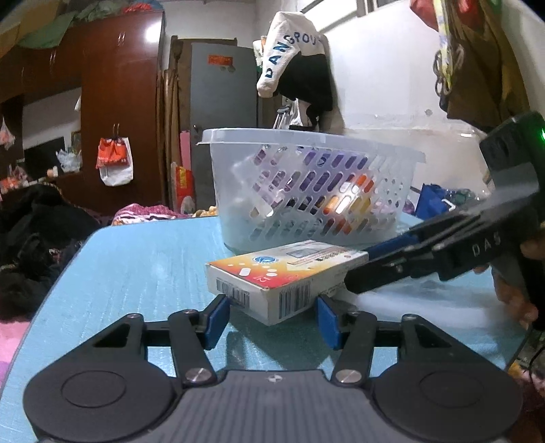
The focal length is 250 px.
In this image, the depth of the spot at pixel column 387, row 360 is roughly 0.14 m.
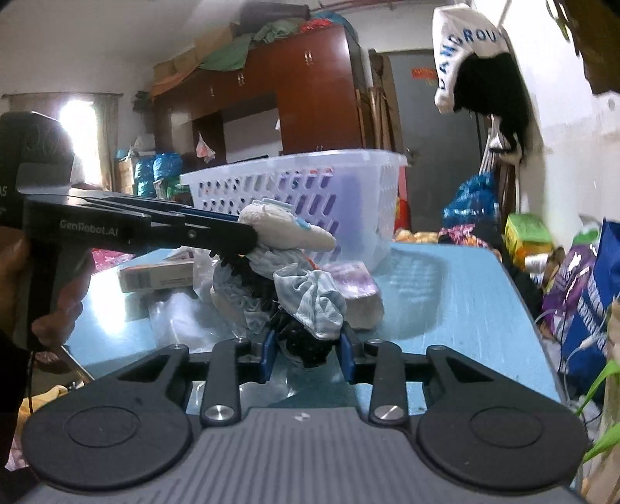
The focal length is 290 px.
In this image, the depth of the spot at pixel column 147, row 167 is roughly 3.01 m.
